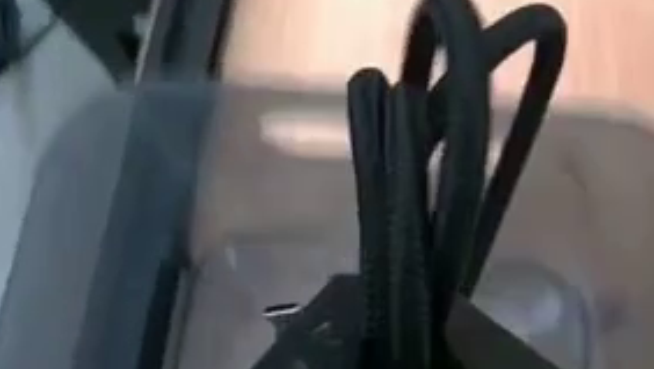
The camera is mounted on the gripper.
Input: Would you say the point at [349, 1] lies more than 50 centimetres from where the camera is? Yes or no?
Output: No.
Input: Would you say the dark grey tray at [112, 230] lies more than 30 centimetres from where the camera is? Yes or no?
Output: No.
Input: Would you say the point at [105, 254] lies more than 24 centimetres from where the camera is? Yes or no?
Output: No.
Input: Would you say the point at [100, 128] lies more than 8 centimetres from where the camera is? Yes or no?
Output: Yes.
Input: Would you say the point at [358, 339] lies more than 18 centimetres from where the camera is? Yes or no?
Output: No.
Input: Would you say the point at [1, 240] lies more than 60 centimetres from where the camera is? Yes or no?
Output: Yes.
